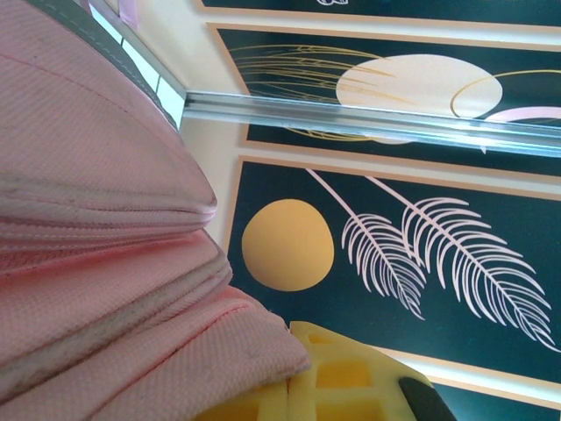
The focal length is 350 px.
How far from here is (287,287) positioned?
663 millimetres

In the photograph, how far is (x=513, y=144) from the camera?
612mm

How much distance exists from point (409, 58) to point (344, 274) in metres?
0.378

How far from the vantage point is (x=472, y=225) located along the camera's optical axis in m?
0.622

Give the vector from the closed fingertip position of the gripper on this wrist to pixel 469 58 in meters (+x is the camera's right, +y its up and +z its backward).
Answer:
(0.238, 0.228, -0.338)

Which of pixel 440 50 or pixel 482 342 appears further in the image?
pixel 482 342

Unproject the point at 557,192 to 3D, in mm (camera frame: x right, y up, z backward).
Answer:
(491, 35, -606)

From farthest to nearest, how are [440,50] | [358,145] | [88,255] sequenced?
[358,145] > [440,50] > [88,255]

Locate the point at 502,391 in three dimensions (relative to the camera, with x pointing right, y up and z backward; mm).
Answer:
(384, -307, -588)

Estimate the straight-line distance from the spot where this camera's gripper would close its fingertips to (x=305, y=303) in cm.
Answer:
57.9

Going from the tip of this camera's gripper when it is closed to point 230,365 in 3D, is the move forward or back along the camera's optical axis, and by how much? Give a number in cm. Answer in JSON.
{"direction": "back", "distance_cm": 2.5}

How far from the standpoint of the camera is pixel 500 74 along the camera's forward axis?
0.458 meters

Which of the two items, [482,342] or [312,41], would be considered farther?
[482,342]

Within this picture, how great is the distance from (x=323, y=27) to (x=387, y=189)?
1.082 feet

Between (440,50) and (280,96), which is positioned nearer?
(440,50)

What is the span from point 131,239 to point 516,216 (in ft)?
2.308

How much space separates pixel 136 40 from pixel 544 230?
72.9 centimetres

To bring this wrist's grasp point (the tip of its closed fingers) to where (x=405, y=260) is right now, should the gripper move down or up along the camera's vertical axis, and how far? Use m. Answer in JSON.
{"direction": "down", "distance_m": 0.055}

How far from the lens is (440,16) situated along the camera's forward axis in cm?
36.9

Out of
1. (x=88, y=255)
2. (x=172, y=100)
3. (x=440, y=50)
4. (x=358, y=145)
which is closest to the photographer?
(x=88, y=255)

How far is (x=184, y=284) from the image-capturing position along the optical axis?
0.083 m

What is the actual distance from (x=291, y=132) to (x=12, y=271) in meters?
0.658

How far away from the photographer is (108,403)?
54mm

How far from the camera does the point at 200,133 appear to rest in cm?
71.9

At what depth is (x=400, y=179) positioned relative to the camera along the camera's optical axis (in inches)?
25.57

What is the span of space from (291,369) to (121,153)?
2.27 inches

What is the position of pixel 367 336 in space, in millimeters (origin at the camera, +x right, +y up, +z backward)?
(162, -226, -631)
